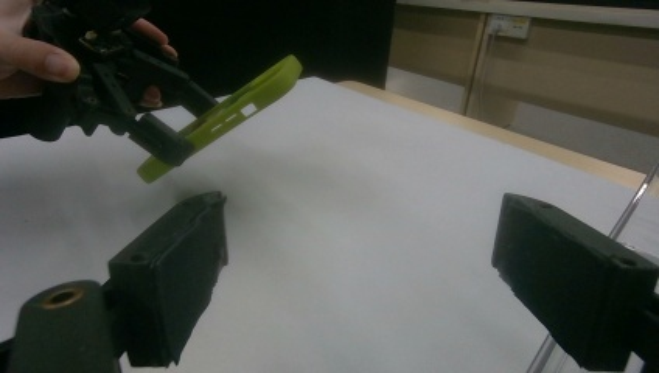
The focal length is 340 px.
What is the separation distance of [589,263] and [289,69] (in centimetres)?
21.7

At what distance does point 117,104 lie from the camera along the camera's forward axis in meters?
0.223

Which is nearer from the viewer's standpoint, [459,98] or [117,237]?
[117,237]

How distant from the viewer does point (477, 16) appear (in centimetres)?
156.8

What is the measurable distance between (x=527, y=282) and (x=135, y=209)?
12.63 inches

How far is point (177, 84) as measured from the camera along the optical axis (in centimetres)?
30.4

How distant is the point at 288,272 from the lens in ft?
0.812

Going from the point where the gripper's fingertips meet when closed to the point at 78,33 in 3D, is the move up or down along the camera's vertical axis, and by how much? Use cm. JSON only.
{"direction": "up", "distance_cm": 11.1}

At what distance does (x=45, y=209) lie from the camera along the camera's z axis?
12.15 inches

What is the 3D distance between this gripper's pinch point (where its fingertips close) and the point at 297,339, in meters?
0.127

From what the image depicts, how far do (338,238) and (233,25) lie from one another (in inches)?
45.91

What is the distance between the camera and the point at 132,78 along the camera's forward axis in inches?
11.11

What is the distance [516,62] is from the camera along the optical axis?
152.5 cm

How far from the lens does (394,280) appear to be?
0.242 metres

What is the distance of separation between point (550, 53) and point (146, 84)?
1.633 m

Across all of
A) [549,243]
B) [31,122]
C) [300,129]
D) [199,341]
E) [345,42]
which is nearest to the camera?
[549,243]

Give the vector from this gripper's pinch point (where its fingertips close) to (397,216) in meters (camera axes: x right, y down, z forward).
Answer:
(0.052, 0.021, 0.193)

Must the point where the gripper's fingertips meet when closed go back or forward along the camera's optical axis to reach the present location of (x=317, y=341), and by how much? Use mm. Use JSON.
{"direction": "forward", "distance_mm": 90}

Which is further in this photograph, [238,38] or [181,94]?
[238,38]

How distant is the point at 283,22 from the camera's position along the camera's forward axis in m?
1.384

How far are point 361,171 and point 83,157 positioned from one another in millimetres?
322

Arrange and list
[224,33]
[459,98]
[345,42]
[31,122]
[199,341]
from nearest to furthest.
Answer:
[199,341]
[31,122]
[224,33]
[345,42]
[459,98]

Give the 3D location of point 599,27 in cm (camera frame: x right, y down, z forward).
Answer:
(101.8, -60.3, 126.6)

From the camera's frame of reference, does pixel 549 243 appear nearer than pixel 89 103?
Yes

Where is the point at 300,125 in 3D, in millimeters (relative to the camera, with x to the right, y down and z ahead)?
(-40, -87, 480)

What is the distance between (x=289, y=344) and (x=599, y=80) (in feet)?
5.427

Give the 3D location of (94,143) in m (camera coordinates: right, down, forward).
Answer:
(-0.294, -0.054, 0.420)
